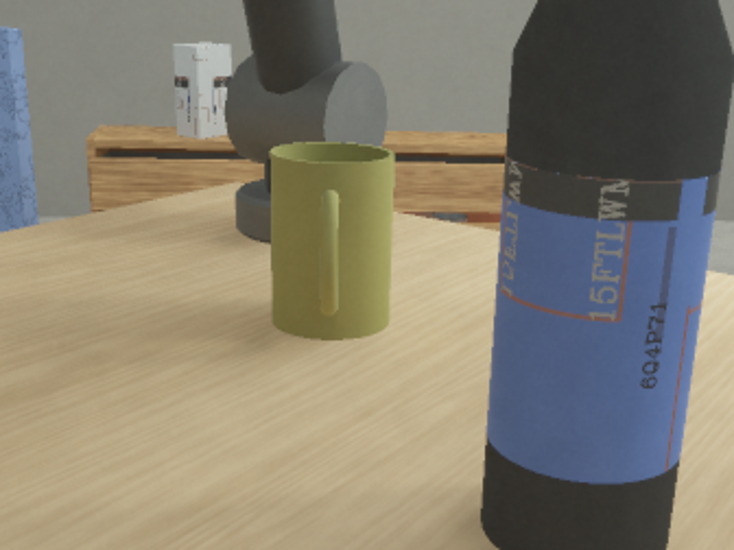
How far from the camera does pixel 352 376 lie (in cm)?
54.1

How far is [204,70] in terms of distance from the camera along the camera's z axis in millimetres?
1922

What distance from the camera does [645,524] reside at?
35.8 centimetres

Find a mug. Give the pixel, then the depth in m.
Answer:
(359, 238), 0.580 m

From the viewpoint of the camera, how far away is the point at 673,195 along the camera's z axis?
319mm

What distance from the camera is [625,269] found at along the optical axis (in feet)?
1.062

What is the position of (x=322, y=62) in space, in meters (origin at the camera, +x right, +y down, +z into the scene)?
(-0.033, -0.163, 0.770)

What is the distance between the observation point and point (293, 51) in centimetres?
75.8

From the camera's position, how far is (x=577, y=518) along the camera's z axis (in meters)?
0.352

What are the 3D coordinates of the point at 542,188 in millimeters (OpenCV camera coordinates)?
(59, -29, 329)

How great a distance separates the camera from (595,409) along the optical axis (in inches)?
13.35
